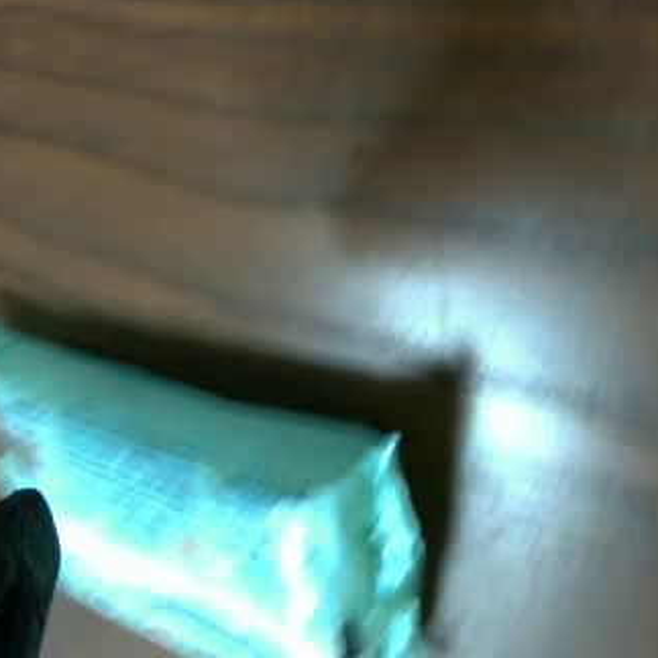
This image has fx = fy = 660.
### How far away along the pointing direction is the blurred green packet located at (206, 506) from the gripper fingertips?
The forward offset of the blurred green packet located at (206, 506) from the gripper's fingertips along the gripper's pointing direction is 2.6 centimetres.

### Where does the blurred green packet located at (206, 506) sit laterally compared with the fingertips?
Compared with the fingertips, the blurred green packet located at (206, 506) sits off to the side by 3.2 centimetres left.

